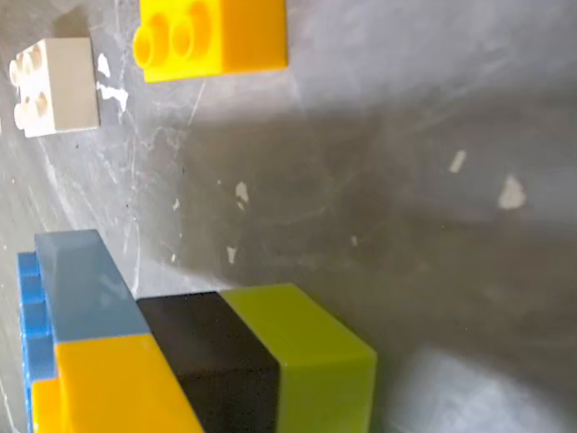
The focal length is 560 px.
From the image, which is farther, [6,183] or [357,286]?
[6,183]

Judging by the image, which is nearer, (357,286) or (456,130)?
(456,130)

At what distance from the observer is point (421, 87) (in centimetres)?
11.4

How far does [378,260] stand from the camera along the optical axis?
12.6 centimetres

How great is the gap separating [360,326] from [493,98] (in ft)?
0.17

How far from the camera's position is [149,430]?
7.7cm

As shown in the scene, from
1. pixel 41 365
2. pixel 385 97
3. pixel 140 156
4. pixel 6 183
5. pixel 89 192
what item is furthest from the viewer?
pixel 6 183

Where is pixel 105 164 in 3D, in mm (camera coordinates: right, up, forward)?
(-68, 18, 203)

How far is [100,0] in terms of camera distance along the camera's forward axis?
0.19 m

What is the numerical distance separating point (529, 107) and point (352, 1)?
0.04 m

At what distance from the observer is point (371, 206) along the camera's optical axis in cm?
12.5

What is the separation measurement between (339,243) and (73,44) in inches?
4.92

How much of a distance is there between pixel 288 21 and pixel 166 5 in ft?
0.09

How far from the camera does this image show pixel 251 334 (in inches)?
4.57

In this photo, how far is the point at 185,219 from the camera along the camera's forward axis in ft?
0.56

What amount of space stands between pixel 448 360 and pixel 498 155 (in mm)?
37

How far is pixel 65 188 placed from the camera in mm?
231

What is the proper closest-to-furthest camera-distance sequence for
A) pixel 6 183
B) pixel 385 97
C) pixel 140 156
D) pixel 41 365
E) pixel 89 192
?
1. pixel 41 365
2. pixel 385 97
3. pixel 140 156
4. pixel 89 192
5. pixel 6 183

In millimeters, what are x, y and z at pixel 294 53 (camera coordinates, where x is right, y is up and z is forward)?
(0, 35, 133)

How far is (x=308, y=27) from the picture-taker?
129 millimetres

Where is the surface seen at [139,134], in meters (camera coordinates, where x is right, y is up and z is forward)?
(-0.049, 0.026, 0.182)

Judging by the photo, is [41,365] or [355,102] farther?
[355,102]

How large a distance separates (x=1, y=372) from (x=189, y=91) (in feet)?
0.92
